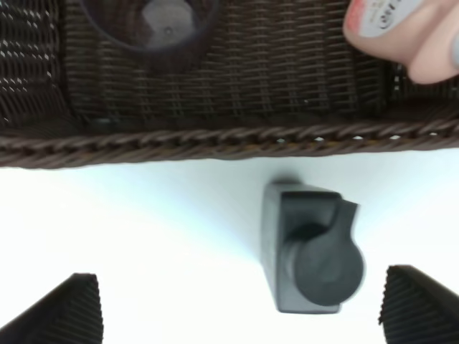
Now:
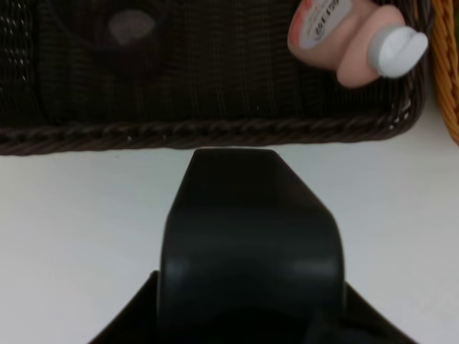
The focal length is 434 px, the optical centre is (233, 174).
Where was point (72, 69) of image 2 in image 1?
[101, 63]
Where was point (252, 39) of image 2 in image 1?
[301, 24]
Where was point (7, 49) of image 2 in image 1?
[31, 42]
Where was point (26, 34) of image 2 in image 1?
[52, 26]
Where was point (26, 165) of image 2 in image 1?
hidden
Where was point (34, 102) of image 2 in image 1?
[62, 100]
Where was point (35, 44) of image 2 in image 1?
[61, 36]
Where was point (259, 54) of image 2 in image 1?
[308, 41]
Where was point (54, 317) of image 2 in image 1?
hidden
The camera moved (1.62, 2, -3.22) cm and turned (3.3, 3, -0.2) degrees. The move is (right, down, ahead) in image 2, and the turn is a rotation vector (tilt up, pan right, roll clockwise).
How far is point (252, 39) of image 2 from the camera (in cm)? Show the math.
Same point in image 1: (301, 24)
Lens distortion: small
Corrected for the turn = (301, 24) rotated by (-3.3, -3, 0.2) degrees = (277, 53)
Parallax in x = 277 − 252 = 25 px
Pixels from centre = 277 − 233 = 44 px
Depth = (focal length × move right − pixels from centre × move ahead) ÷ parallax = (434 × 1.62 − 44 × (-3.22)) ÷ 25 = (703.08 − (-141.68)) ÷ 25 = 844.76 ÷ 25 = 33.8 cm
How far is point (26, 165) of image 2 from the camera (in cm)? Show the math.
Same point in image 1: hidden, so can't triangulate
Estimated depth ≈ 33.7 cm
